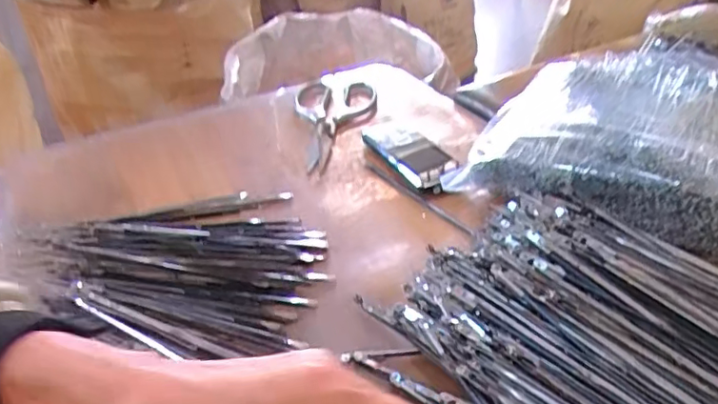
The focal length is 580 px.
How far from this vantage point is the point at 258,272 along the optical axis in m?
0.427

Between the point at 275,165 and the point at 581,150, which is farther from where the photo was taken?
the point at 275,165

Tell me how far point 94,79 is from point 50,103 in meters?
0.170

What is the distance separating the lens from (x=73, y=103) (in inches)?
42.55

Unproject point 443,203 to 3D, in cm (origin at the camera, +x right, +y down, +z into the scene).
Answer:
(7.4, 0.1, 50.7)

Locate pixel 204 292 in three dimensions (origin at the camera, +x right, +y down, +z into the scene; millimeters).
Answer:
(-114, 67, 427)

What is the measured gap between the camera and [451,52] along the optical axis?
209.1 cm

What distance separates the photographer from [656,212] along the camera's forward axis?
1.426 feet

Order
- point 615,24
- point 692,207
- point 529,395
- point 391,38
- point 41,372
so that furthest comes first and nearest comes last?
point 615,24 → point 391,38 → point 692,207 → point 529,395 → point 41,372

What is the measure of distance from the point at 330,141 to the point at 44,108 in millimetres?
721

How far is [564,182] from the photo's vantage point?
451mm

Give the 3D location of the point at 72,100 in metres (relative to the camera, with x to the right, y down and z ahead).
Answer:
(-0.532, -0.189, 1.075)

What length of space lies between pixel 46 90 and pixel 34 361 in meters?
1.045

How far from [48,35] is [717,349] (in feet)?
3.578

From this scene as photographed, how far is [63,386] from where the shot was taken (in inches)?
7.89

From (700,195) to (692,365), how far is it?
146 millimetres

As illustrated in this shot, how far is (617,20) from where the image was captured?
155.1 cm

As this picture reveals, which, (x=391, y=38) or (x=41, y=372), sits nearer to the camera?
(x=41, y=372)

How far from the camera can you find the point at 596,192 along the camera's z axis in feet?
1.501

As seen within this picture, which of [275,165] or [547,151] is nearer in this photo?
[547,151]

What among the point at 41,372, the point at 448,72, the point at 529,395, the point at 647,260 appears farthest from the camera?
the point at 448,72

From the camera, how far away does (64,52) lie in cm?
101.0

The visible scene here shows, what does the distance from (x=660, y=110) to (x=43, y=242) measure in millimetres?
526
